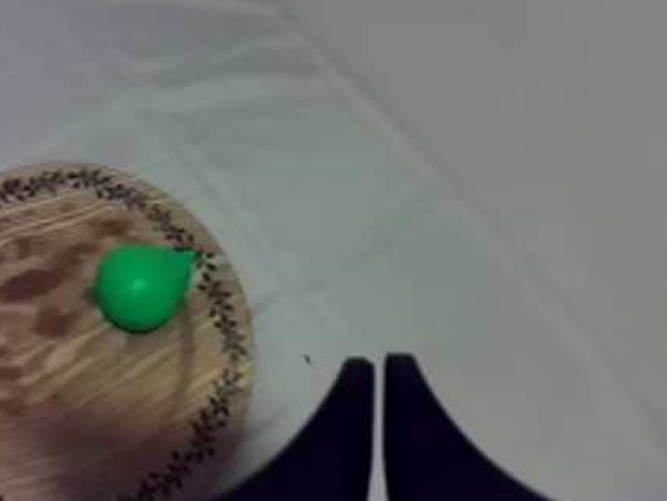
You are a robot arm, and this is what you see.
Find the distance between the surface at (298, 76) and the surface at (206, 240). In cm, please. Just the number.

21.7

How far is the surface at (468, 184) away from the surface at (168, 54)? In cm, please. Just the number.

33.3

Say whether the surface at (468, 184) sits closer to the lens than the surface at (206, 240) does. Yes or no?

No

